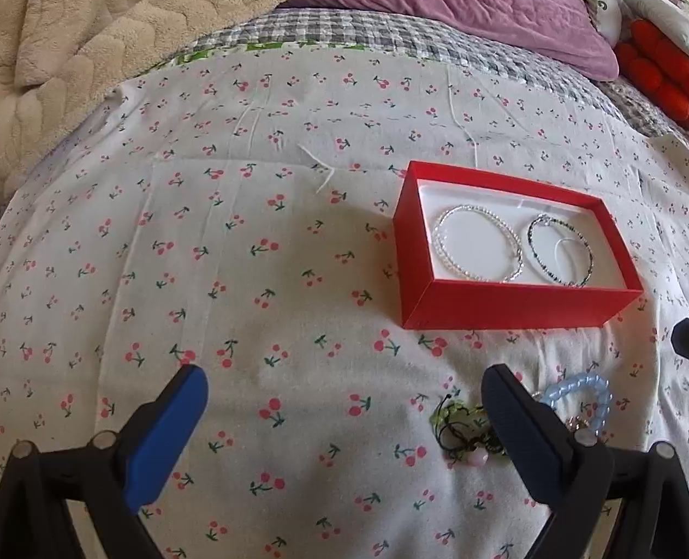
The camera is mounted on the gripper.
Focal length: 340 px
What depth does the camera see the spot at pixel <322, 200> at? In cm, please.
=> 24.2
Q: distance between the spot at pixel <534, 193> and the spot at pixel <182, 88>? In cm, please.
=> 37.9
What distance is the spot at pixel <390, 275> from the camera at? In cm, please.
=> 21.9
